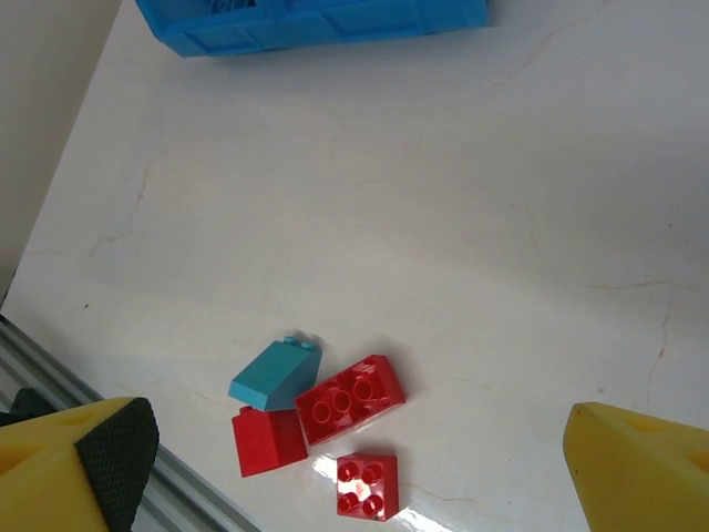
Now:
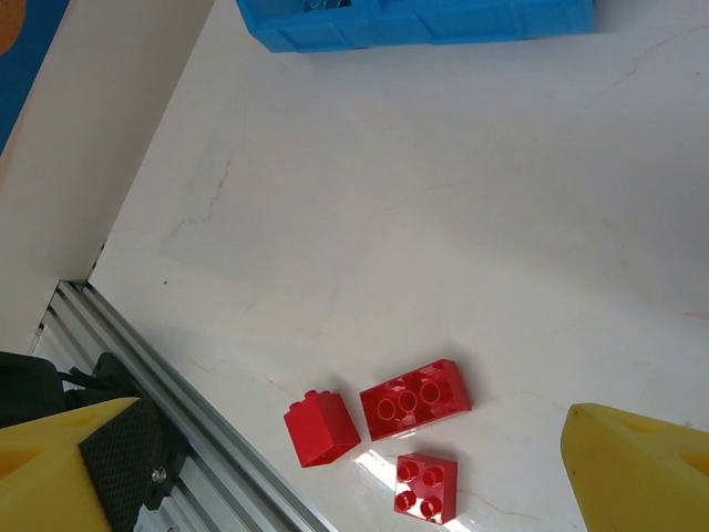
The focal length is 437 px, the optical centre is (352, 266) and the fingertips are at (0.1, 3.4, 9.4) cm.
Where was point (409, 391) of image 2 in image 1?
[342, 391]
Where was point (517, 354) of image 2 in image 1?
[444, 341]
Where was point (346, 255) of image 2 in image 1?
[272, 259]
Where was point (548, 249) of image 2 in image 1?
[465, 237]
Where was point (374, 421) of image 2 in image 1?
[311, 426]
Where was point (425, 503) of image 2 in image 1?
[367, 502]
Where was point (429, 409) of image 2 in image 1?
[363, 406]
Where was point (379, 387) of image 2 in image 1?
[313, 390]
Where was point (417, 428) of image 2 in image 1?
[353, 427]
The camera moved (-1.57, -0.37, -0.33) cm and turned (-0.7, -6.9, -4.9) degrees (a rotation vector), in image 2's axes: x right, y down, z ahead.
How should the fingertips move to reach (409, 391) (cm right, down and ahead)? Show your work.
In image 1: (342, 391)
Lens distortion: small
With the camera's turn undone = (342, 391) rotated by (0.7, 6.9, 4.9) degrees = (384, 387)
Disparity in x = 384 - 409 = -25 px
Pixels from centre = 384 - 352 = 32 px
Depth = (focal length · move right - pixels from centre · move ahead) / disparity = (437 · (-1.57) - 32 · (-0.33)) / (-25) = (-686.09 - (-10.56)) / (-25) = -675.53 / (-25) = 27.0 cm
Right of the camera = (x - centre x) · depth / focal length = (409 - 352) · 27.0 / 437 = 3.5 cm
Down from the camera = (y - centre y) · depth / focal length = (391 - 266) · 27.0 / 437 = 7.7 cm
Offset = (right, down, depth) - fingertips = (3.5, 7.7, 27.0) - (0.1, 3.4, 9.4) = (3.4, 4.3, 17.6) cm
Is that point where the fingertips would close? no
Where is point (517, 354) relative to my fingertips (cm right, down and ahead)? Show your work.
In image 1: (444, 341)
Lens distortion: small
With the camera's turn undone = (444, 341) rotated by (0.7, 6.9, 4.9) degrees = (493, 348)
Disparity in x = 493 - 517 = -24 px
Pixels from centre = 493 - 352 = 141 px
Depth = (focal length · move right - pixels from centre · move ahead) / disparity = (437 · (-1.57) - 141 · (-0.33)) / (-24) = (-686.09 - (-46.53)) / (-24) = -639.56 / (-24) = 26.6 cm
Right of the camera = (x - centre x) · depth / focal length = (517 - 352) · 26.6 / 437 = 10.0 cm
Down from the camera = (y - centre y) · depth / focal length = (354 - 266) · 26.6 / 437 = 5.4 cm
Offset = (right, down, depth) - fingertips = (10.0, 5.4, 26.6) - (0.1, 3.4, 9.4) = (9.9, 2.0, 17.2) cm
Is that point where the fingertips would close? no
